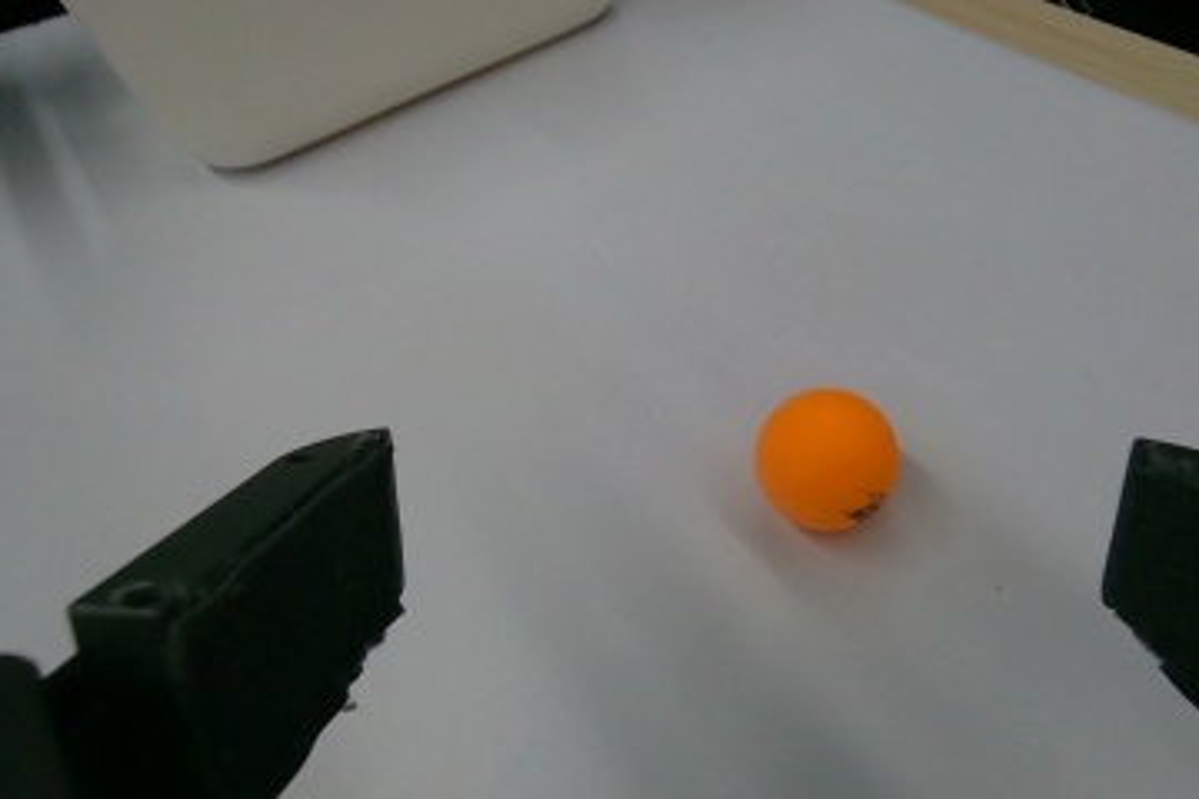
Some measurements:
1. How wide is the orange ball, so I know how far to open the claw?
Approx. 3.9 centimeters.
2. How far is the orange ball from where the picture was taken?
Approx. 19.4 centimeters.
